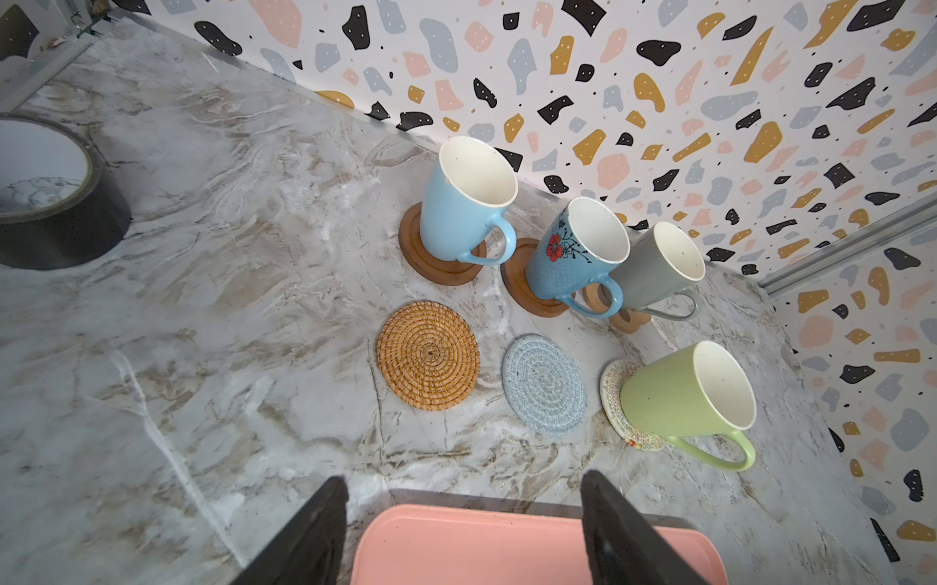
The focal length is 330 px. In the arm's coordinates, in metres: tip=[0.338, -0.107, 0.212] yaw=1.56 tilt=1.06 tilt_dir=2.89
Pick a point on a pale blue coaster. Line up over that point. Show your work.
Pale blue coaster: at (544, 391)
Spot straight below the gripper: (357, 514)
Gap right in the picture ~ 0.182 m
Gap up in the picture ~ 0.108 m
Picture right, in the arm's axes = (cos(yaw), sin(yaw)) = (cos(1.56), sin(1.56)) = (0.011, 1.000)
Picture up, in the arm's axes = (-sin(yaw), cos(yaw)) = (-1.000, 0.011)
Move = gap right * picture right + gap up * picture up = 0.182 * (0.011, 1.000) + 0.108 * (-1.000, 0.011) = (-0.106, 0.183) m
Goal = tip + move = (0.338, -0.107) + (-0.106, 0.183) = (0.232, 0.076) m
Length of the move = sqrt((-0.106)**2 + 0.183**2) = 0.211 m
Lined up before moving (within 0.02 m)? 0.211 >= 0.02, so no
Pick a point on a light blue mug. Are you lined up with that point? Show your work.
Light blue mug: at (473, 181)
Spot straight below the gripper: (357, 514)
Gap right in the picture ~ 0.065 m
Gap up in the picture ~ 0.285 m
Picture right, in the arm's axes = (cos(yaw), sin(yaw)) = (cos(1.56), sin(1.56)) = (0.011, 1.000)
Picture up, in the arm's axes = (-sin(yaw), cos(yaw)) = (-1.000, 0.011)
Move = gap right * picture right + gap up * picture up = 0.065 * (0.011, 1.000) + 0.285 * (-1.000, 0.011) = (-0.284, 0.068) m
Goal = tip + move = (0.338, -0.107) + (-0.284, 0.068) = (0.054, -0.039) m
Length of the move = sqrt((-0.284)**2 + 0.068**2) = 0.292 m
Lined up (within 0.02 m)? 0.292 >= 0.02, so no
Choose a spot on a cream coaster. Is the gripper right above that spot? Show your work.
Cream coaster: at (620, 370)
Spot straight below the gripper: (357, 514)
Gap right in the picture ~ 0.301 m
Gap up in the picture ~ 0.146 m
Picture right, in the arm's axes = (cos(yaw), sin(yaw)) = (cos(1.56), sin(1.56)) = (0.011, 1.000)
Picture up, in the arm's axes = (-sin(yaw), cos(yaw)) = (-1.000, 0.011)
Move = gap right * picture right + gap up * picture up = 0.301 * (0.011, 1.000) + 0.146 * (-1.000, 0.011) = (-0.143, 0.303) m
Goal = tip + move = (0.338, -0.107) + (-0.143, 0.303) = (0.195, 0.196) m
Length of the move = sqrt((-0.143)**2 + 0.303**2) = 0.335 m
Lined up (within 0.02 m)? 0.335 >= 0.02, so no
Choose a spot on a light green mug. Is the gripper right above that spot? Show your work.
Light green mug: at (688, 395)
Spot straight below the gripper: (357, 514)
Gap right in the picture ~ 0.282 m
Gap up in the picture ~ 0.090 m
Picture right, in the arm's axes = (cos(yaw), sin(yaw)) = (cos(1.56), sin(1.56)) = (0.011, 1.000)
Picture up, in the arm's axes = (-sin(yaw), cos(yaw)) = (-1.000, 0.011)
Move = gap right * picture right + gap up * picture up = 0.282 * (0.011, 1.000) + 0.090 * (-1.000, 0.011) = (-0.087, 0.283) m
Goal = tip + move = (0.338, -0.107) + (-0.087, 0.283) = (0.251, 0.176) m
Length of the move = sqrt((-0.087)**2 + 0.283**2) = 0.296 m
Lined up (within 0.02 m)? 0.296 >= 0.02, so no
